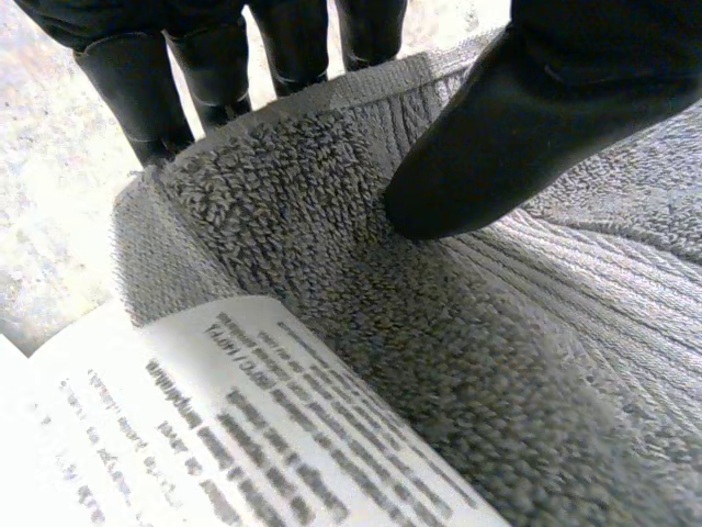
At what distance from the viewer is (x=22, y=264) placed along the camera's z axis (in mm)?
511

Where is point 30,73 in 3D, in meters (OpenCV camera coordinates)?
(-0.354, -0.214, 0.470)

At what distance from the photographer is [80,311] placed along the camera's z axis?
1.802ft

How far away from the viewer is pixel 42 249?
0.516 m

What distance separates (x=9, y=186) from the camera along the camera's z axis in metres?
0.488

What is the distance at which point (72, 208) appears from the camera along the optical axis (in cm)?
51.7

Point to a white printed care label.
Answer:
[219, 417]

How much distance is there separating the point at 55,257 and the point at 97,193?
3.67 inches

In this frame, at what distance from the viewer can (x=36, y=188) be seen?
49.8 cm

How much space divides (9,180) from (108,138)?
0.115 meters

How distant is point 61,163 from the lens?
0.502m

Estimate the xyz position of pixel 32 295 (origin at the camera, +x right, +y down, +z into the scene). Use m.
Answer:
(-0.392, 0.035, 0.523)

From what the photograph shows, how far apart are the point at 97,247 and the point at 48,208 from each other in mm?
68

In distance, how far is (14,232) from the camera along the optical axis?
0.501 meters
